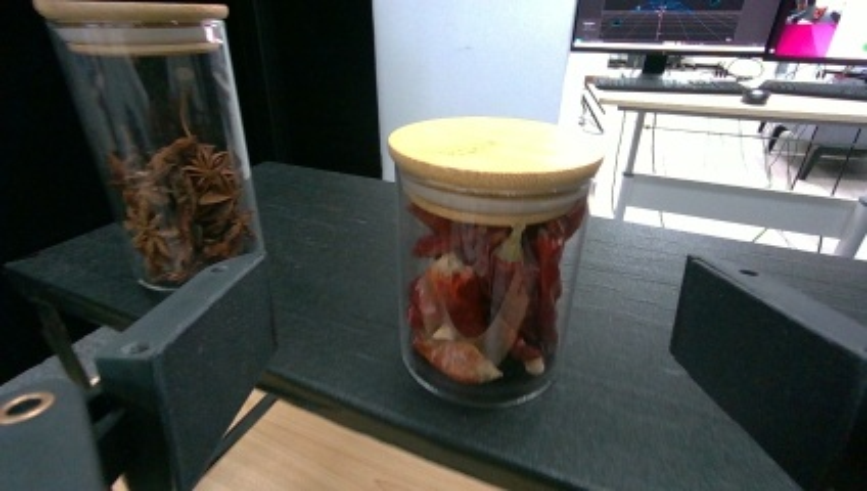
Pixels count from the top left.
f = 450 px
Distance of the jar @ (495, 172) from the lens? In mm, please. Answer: 120
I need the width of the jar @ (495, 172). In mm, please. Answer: 59
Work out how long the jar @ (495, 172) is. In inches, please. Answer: 4.0
